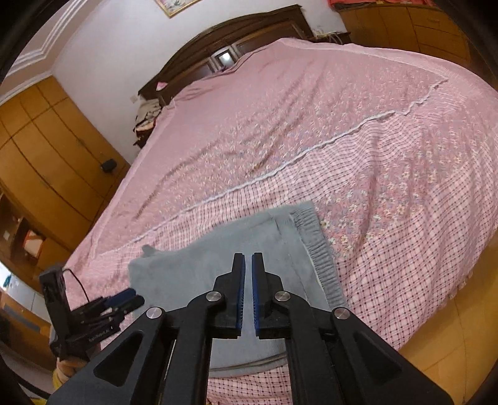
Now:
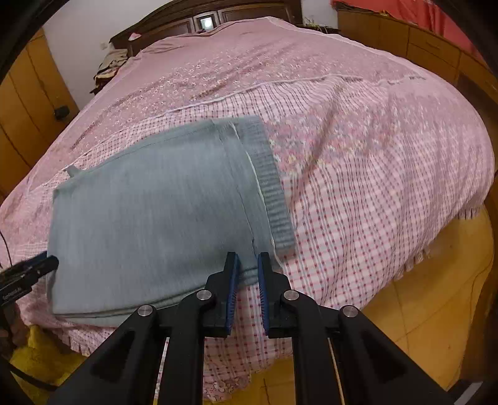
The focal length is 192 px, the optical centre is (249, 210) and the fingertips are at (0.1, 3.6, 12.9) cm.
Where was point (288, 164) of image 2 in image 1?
[342, 245]
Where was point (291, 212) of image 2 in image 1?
[347, 284]
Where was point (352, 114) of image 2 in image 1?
[392, 168]
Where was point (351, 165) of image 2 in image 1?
[394, 233]
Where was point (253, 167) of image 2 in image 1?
[310, 257]
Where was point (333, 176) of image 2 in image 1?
[379, 249]
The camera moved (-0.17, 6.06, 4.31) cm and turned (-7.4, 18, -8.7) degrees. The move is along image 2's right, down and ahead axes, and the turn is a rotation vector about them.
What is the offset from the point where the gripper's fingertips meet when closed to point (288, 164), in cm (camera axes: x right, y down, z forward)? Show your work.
Match in image 1: (342, 245)
Lens distortion: too large to triangulate
Estimated depth: about 15.2 cm
Right of the camera: about 3.3 cm
Down from the camera: about -3.8 cm
From the fingertips = (right, down, depth) - fingertips = (3.3, -3.8, 15.2) - (0.1, 3.6, 12.9) = (3.2, -7.4, 2.3) cm
Would the fingertips close on that exact spot? no
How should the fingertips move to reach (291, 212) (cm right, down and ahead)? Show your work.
Match in image 1: (347, 284)
Lens distortion: too large to triangulate
Estimated depth: about 14.0 cm
Right of the camera = (x - centre x) * depth / focal length = (291 - 249) * 14.0 / 192 = 3.1 cm
Down from the camera = (y - centre y) * depth / focal length = (212 - 210) * 14.0 / 192 = 0.1 cm
From the fingertips = (right, down, depth) - fingertips = (3.1, 0.1, 14.0) - (0.1, 3.6, 12.9) = (3.0, -3.5, 1.1) cm
Would the fingertips close on that exact spot? no
